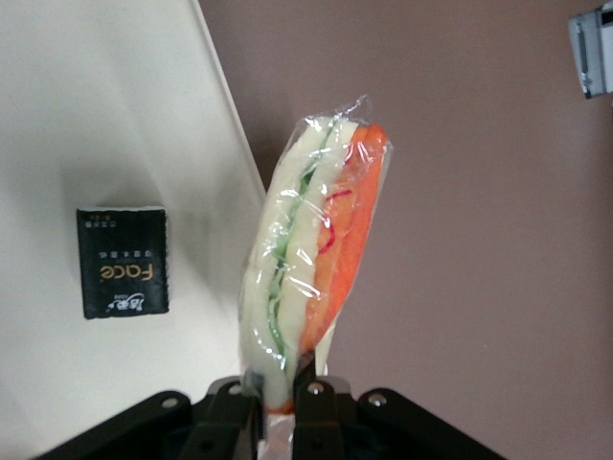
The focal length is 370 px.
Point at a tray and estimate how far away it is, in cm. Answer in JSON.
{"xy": [97, 116], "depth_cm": 25.4}
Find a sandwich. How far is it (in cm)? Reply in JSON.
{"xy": [312, 249], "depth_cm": 15.4}
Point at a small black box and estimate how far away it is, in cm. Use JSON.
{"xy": [123, 261], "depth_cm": 24.5}
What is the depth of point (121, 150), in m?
0.260
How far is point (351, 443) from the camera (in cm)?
7.8
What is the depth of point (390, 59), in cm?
30.7
